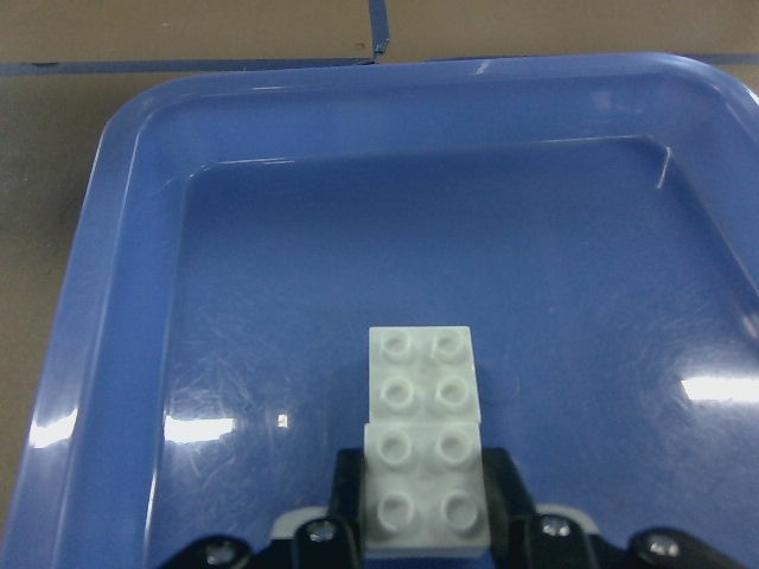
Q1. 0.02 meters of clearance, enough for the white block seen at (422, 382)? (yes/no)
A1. No.

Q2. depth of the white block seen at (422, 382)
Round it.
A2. 0.16 meters.

